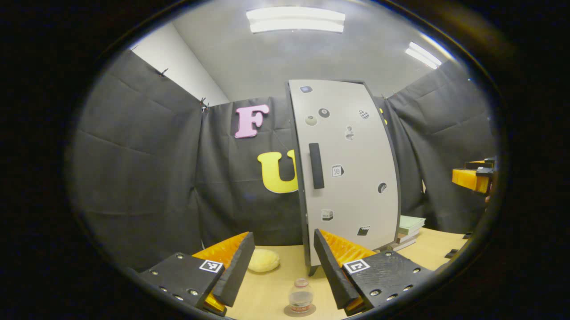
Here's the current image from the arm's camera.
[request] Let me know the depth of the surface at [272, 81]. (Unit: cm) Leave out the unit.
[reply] 218.0
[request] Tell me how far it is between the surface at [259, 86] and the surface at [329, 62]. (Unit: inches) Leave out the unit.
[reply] 53.6
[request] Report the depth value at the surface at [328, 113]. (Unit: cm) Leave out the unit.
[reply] 56.9
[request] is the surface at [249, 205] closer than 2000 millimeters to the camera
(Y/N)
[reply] Y.
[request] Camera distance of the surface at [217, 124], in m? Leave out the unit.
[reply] 1.122
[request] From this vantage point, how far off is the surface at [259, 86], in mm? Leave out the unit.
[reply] 2300
